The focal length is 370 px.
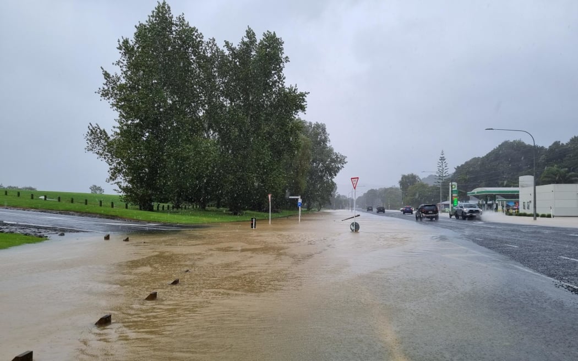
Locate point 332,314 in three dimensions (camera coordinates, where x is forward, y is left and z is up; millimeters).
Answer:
(5668, -655, -2032)

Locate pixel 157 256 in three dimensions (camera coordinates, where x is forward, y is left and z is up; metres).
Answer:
(11.84, 4.16, -2.40)

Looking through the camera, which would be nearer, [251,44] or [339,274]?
[339,274]

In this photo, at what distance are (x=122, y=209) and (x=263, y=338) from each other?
31227mm

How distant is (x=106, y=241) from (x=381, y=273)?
37.9ft

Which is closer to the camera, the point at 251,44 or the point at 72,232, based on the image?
the point at 72,232

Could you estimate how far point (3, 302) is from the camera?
20.7 ft

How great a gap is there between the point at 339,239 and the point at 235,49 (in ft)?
109

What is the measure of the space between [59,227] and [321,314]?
1948cm

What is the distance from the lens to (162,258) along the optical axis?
37.5ft

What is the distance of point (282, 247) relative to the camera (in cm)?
1451

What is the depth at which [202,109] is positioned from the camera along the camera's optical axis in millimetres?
45000

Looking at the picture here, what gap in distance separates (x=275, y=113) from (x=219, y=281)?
38.4m

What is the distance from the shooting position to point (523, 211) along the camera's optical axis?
222ft

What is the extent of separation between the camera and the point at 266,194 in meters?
44.9

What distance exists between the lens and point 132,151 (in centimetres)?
3588

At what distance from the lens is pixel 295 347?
4309mm

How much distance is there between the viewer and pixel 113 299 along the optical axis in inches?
261

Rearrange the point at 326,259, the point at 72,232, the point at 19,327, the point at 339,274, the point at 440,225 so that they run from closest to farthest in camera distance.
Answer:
1. the point at 19,327
2. the point at 339,274
3. the point at 326,259
4. the point at 72,232
5. the point at 440,225

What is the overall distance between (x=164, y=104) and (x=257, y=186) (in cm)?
1333

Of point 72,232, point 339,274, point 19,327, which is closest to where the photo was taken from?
point 19,327

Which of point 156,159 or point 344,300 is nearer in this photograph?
point 344,300

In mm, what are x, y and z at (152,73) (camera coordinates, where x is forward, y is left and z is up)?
(36875, 13436, 10559)
